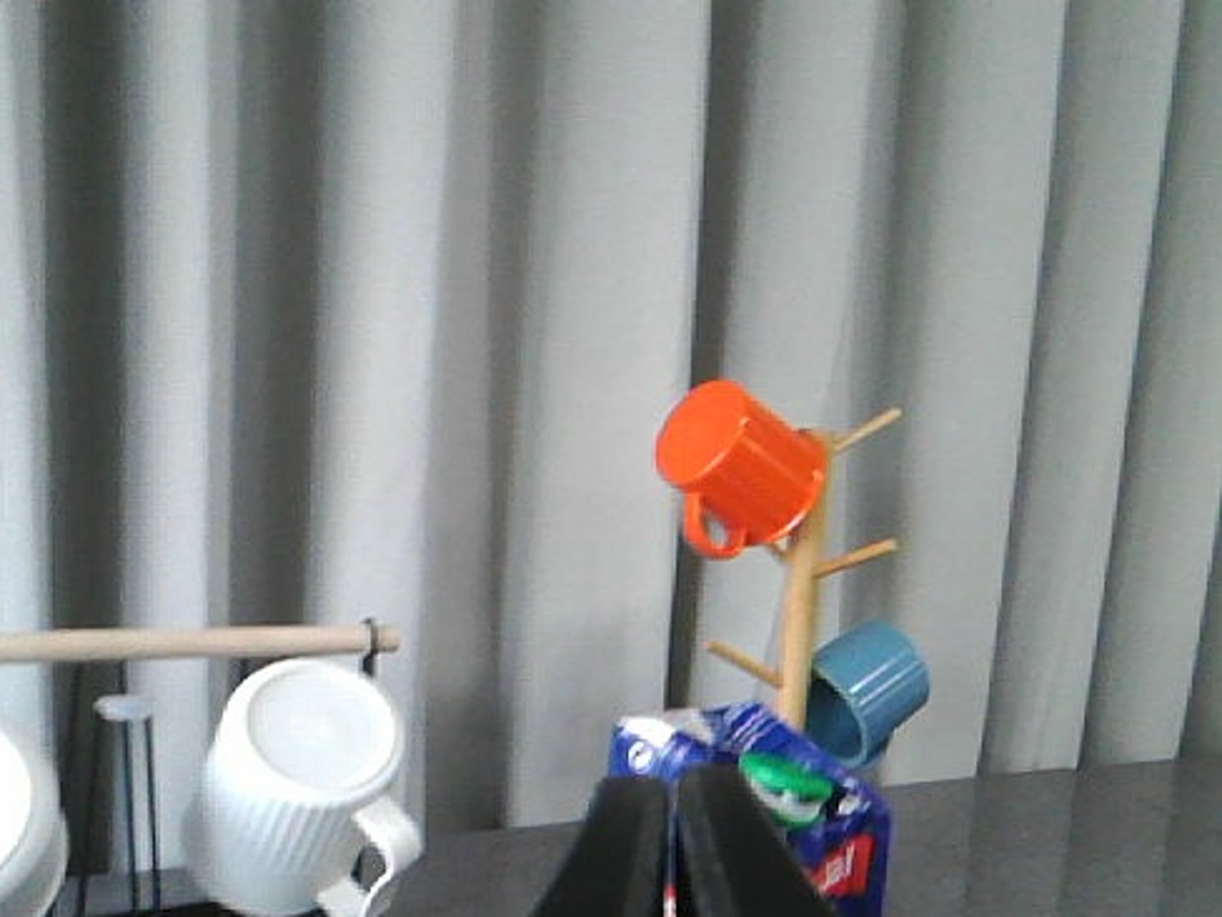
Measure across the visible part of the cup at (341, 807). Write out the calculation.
Physical size: about 9.3 cm
Endpoints: (205, 759), (420, 835)
Size in the image = sqrt((420 - 205)^2 + (835 - 759)^2) = 228 px
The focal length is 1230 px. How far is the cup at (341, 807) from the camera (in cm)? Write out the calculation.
Distance = focal length * physical size / size in the image = 1230 * 9.3 / 228 = 50.2 cm
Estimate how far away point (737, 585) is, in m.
0.88
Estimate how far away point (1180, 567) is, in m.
1.12
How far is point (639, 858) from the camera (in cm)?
9.8
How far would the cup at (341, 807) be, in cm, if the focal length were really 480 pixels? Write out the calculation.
Distance = focal length * physical size / size in the image = 480 * 9.3 / 228 = 19.6 cm
